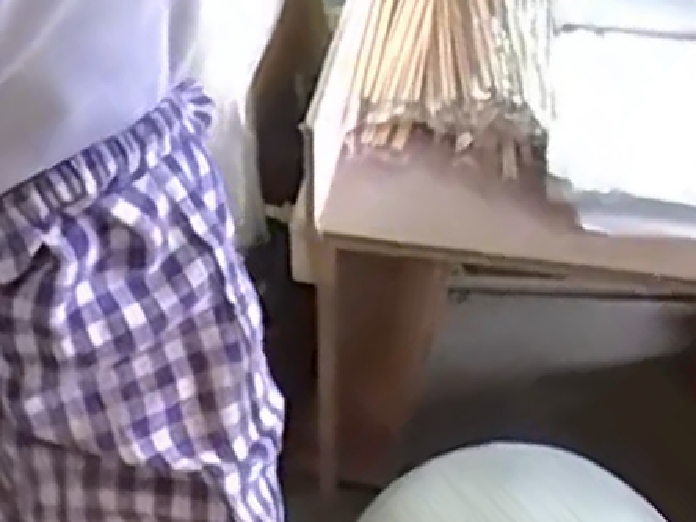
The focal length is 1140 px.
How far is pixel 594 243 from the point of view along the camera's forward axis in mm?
961

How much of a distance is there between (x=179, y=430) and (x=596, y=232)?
2.237 feet

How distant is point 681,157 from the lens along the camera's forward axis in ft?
3.388

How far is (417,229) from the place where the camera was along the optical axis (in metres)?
1.003

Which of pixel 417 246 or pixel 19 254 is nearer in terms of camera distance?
pixel 19 254

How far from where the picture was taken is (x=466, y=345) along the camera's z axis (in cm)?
162.3

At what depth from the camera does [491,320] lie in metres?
1.625

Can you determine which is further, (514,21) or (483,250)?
(514,21)

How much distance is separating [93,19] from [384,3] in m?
0.877

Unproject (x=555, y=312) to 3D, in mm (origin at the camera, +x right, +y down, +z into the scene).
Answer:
(296, 74, 1613)

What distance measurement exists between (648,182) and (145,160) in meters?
0.781

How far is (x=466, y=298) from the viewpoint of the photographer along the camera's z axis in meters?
1.616

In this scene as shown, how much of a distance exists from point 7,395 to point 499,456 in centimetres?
67.1

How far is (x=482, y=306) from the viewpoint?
64.33 inches

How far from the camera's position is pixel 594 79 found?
1101 mm

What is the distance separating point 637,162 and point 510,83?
0.137 m

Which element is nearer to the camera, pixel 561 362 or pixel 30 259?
pixel 30 259

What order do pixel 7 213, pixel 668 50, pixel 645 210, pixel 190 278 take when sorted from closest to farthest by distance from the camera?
pixel 7 213 < pixel 190 278 < pixel 645 210 < pixel 668 50

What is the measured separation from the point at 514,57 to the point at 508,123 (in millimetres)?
80

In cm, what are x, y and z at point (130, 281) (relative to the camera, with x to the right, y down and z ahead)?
(-6.1, 0.6, 32.0)

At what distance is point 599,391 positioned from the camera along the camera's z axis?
5.091 feet

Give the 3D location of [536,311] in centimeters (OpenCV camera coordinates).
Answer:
(27.2, 7.2, 162.9)

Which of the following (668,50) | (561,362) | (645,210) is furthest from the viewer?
(561,362)
